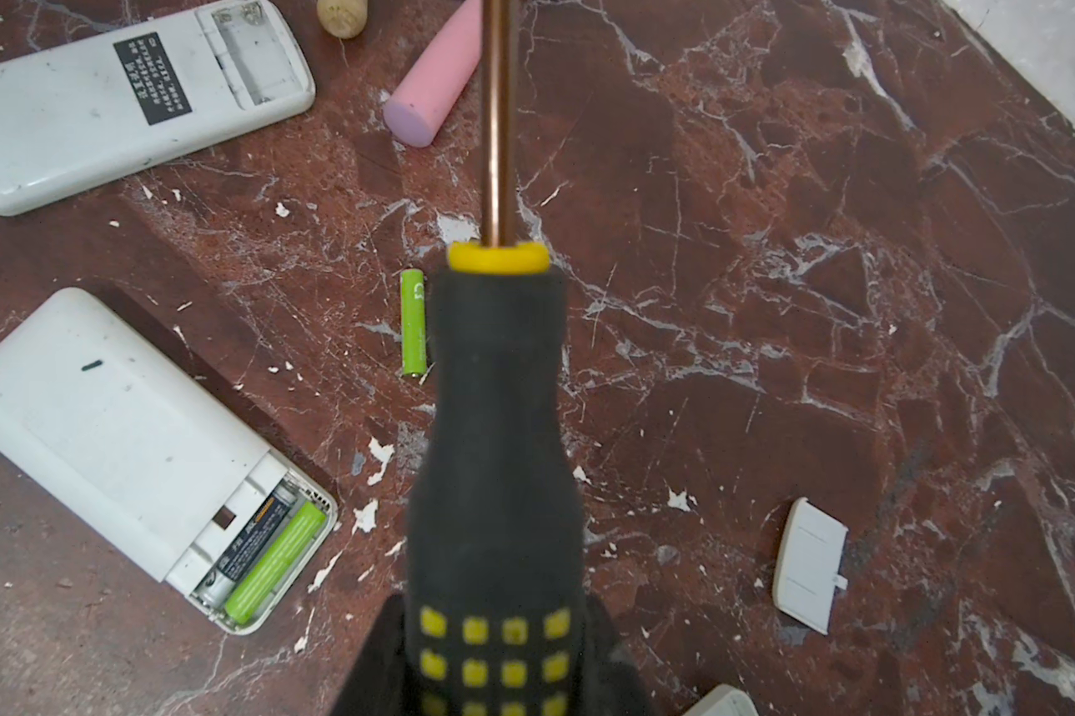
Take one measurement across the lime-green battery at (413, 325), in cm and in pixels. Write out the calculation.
Actual size ≈ 4.2 cm
Edges: (412, 269), (415, 374)
Apparent size = √((415 − 412)² + (374 − 269)²) = 105 px
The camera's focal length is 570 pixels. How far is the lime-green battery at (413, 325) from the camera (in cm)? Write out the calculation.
Depth = focal length × actual size / apparent size = 570 × 4.2 / 105 = 22.8 cm
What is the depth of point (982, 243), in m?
0.35
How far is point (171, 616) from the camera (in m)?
0.20
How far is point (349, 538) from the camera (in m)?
0.23
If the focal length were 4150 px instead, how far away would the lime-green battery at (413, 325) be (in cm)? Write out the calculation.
Depth = focal length × actual size / apparent size = 4150 × 4.2 / 105 = 166.0 cm
